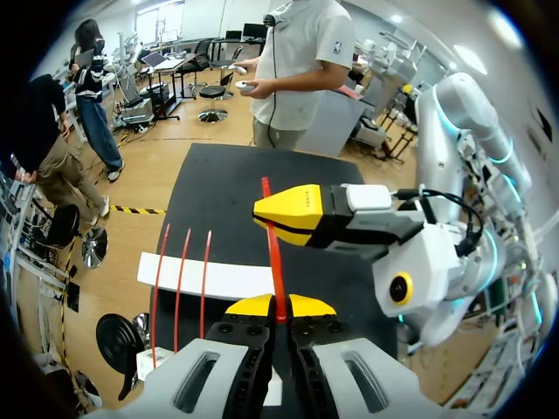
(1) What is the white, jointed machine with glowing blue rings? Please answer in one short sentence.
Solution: It is a robotic arm.
(2) Which is closer to the camera if you compare the white block at pixel x=210, y=279 and the surface at x=381, y=318?
Solution: the white block at pixel x=210, y=279
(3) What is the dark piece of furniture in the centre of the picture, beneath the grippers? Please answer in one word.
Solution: Table
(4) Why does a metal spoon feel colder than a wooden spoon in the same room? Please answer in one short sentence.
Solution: Metal conducts heat away from the hand more quickly than wood does.
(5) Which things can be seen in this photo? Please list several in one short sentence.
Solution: The photo shows a robotic arm, grippers with yellow tips, thin red strips, a dark table, stools and several people.
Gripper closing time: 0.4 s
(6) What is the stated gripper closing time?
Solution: 0.4 s
